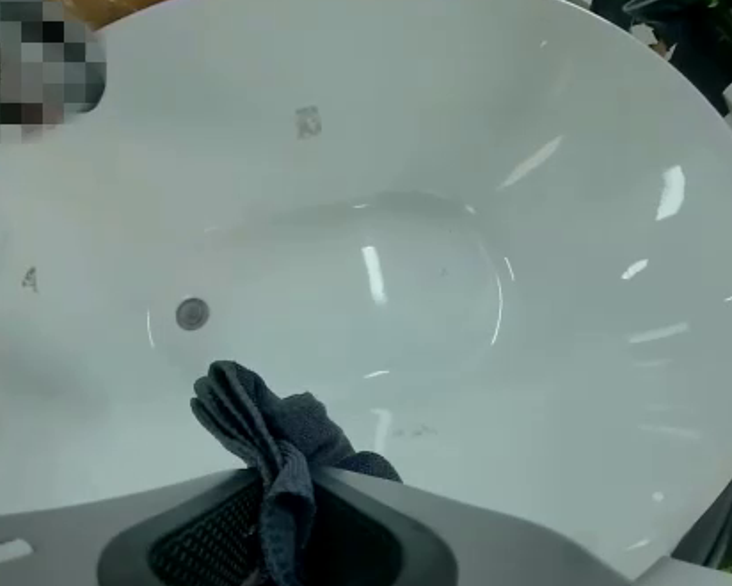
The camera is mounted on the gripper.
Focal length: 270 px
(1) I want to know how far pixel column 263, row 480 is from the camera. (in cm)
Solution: 8.0
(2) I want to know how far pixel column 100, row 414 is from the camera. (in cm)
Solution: 24.4
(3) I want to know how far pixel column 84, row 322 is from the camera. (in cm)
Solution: 27.2
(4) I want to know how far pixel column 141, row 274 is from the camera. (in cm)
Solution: 39.5
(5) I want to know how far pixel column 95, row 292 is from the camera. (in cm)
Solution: 30.5
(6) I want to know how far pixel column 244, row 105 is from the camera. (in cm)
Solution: 37.1
